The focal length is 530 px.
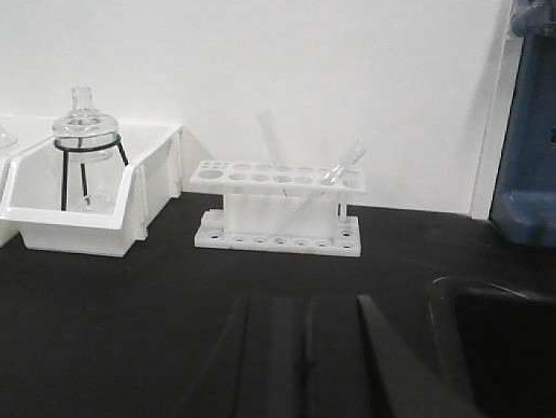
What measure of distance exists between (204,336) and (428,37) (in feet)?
1.578

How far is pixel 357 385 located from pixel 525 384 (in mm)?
663

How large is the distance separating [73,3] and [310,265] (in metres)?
0.494

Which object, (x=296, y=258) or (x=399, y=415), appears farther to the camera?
(x=296, y=258)

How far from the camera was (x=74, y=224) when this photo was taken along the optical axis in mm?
642

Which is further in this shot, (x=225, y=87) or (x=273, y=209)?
(x=225, y=87)

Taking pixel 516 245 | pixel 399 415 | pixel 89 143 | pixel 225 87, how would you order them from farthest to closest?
pixel 225 87
pixel 516 245
pixel 89 143
pixel 399 415

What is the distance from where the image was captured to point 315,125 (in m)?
0.785

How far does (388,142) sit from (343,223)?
14.7cm

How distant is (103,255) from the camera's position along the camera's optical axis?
2.237ft

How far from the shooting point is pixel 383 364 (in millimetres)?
88

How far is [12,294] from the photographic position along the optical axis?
611mm

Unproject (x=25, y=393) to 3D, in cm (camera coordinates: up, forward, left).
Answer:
(-16.0, 48.2, 21.8)

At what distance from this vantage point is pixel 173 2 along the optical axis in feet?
2.424

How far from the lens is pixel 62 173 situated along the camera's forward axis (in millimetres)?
674

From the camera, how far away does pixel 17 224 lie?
2.214 ft

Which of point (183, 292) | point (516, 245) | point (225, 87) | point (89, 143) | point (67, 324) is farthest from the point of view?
point (225, 87)

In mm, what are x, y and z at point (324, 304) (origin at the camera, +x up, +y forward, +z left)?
(-20, 110, -10)

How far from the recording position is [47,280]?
63.4 cm

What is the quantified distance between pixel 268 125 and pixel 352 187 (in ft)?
0.662

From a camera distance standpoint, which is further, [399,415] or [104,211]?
[104,211]

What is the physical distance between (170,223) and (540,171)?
1.712 ft

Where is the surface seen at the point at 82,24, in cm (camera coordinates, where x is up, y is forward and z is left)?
(26.3, 77.2, 27.8)
